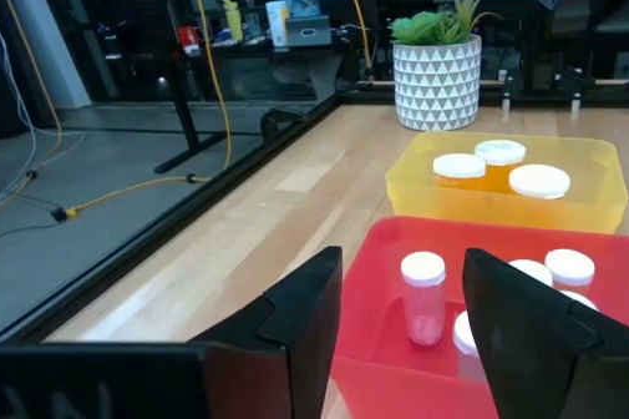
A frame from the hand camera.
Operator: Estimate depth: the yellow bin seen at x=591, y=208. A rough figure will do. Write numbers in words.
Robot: Twenty-eight centimetres
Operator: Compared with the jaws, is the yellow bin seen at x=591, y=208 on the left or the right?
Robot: Right
